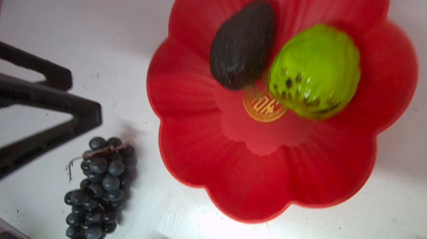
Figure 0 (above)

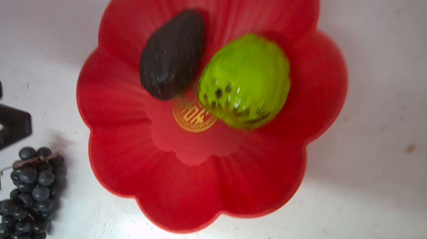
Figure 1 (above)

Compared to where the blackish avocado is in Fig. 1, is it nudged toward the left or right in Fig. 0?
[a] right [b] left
[a] right

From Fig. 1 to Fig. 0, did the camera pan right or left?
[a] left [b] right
[a] left

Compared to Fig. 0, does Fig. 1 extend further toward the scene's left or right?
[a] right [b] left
[a] right

